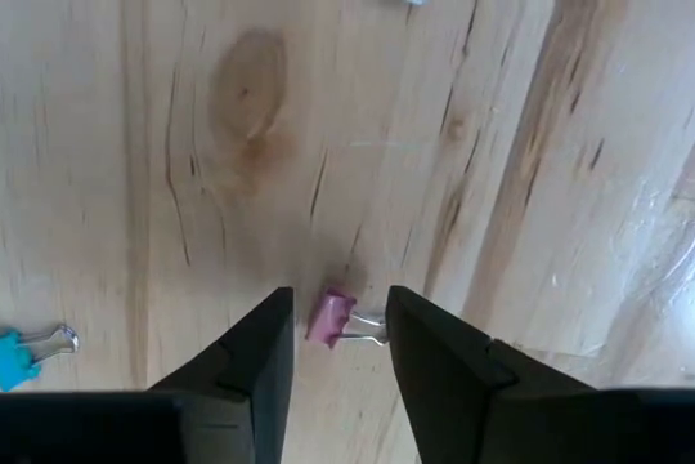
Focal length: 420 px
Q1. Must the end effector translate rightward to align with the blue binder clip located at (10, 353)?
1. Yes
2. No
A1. 2. No

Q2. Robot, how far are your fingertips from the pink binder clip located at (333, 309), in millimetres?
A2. 7 millimetres

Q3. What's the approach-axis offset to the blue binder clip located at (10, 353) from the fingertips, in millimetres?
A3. 5 millimetres

